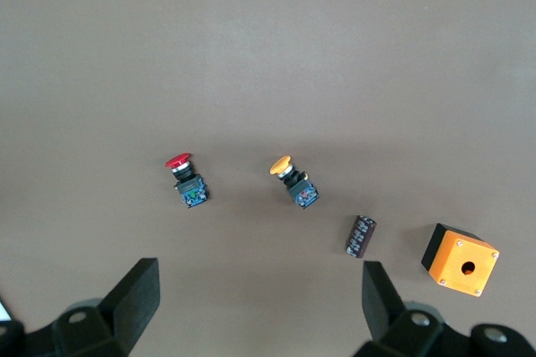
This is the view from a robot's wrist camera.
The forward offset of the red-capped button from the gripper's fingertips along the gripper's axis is 35.4 centimeters.
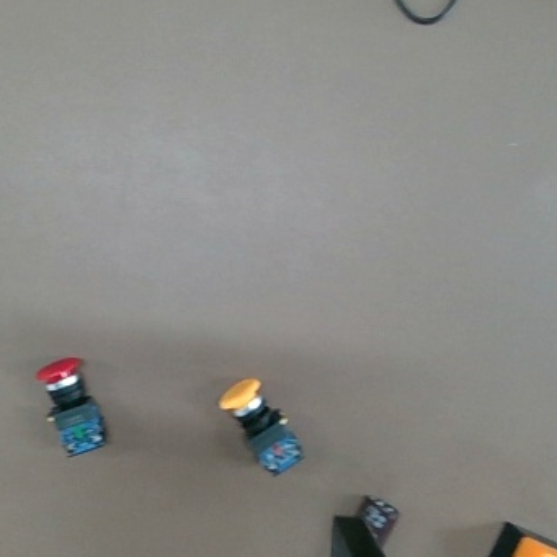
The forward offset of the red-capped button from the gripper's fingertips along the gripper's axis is 36.4 centimeters.
